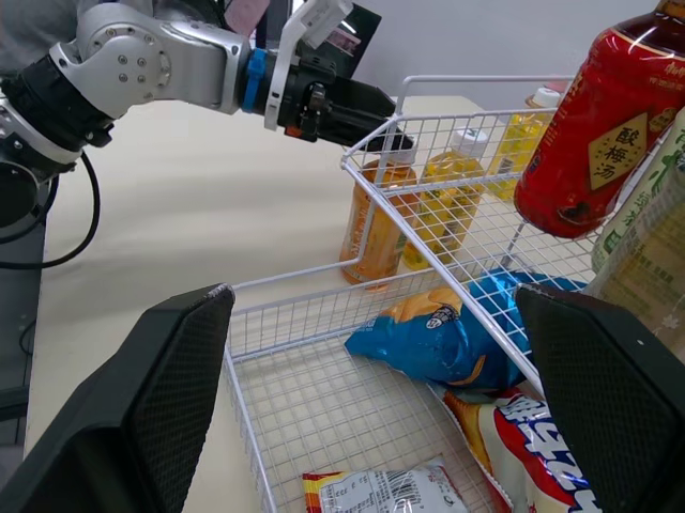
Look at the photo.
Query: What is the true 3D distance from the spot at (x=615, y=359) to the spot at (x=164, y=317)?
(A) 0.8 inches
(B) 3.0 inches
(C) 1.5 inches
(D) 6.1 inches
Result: B
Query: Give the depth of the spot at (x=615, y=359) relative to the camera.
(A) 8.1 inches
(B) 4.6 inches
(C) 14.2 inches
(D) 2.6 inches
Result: D
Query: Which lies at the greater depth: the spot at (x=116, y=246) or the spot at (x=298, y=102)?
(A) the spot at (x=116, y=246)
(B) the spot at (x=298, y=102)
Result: A
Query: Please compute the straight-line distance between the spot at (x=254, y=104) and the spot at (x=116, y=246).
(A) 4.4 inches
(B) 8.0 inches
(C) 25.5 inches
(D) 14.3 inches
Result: B
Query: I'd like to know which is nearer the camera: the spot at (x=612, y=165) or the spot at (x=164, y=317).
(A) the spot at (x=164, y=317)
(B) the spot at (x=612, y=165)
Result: A
